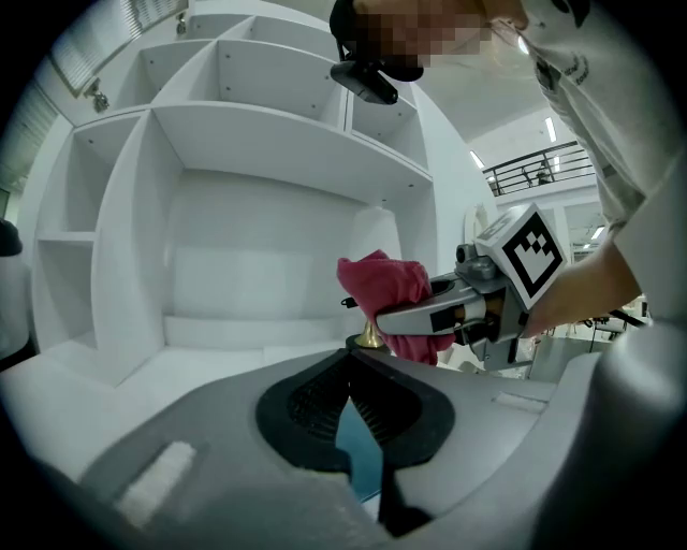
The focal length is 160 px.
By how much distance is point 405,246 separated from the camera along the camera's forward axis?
1.609ft

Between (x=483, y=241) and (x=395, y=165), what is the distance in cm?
32.4

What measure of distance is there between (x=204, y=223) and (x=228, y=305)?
0.234 m

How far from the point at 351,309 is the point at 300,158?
48.2 centimetres

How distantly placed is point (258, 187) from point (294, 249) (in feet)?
0.712

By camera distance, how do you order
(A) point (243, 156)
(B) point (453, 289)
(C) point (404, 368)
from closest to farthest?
(C) point (404, 368), (B) point (453, 289), (A) point (243, 156)

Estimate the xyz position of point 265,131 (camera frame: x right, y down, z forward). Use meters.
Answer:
(-0.159, -0.280, 0.241)

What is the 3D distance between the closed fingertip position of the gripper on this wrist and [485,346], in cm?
13.2

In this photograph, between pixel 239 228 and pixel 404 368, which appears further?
pixel 239 228

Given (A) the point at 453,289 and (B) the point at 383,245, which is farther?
(B) the point at 383,245

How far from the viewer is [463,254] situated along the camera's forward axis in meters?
0.151

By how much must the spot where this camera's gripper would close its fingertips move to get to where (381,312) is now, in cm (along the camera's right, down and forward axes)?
(2.9, -1.3, 5.1)

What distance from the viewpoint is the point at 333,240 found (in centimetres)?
52.7

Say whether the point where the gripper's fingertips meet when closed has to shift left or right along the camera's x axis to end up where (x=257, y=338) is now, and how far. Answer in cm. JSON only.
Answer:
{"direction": "left", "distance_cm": 24.8}

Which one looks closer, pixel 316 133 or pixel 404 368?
pixel 404 368

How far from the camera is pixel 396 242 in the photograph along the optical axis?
393 mm

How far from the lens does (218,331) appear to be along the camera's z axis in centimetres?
34.6

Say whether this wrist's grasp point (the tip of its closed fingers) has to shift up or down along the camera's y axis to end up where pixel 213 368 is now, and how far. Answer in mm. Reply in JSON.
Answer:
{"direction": "down", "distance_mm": 151}

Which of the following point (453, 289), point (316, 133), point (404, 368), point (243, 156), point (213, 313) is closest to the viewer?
point (404, 368)

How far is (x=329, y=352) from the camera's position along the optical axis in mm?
100

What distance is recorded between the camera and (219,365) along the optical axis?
0.901 ft

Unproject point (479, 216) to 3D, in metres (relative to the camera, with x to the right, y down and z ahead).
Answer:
(1.055, -0.446, 1.032)

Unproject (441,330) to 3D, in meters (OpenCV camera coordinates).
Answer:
(0.085, 0.051, 0.127)

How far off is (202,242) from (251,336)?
290 mm

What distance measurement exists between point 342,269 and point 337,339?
39.3 centimetres

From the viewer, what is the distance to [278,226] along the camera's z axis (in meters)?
0.446

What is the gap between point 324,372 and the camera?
0.077 meters
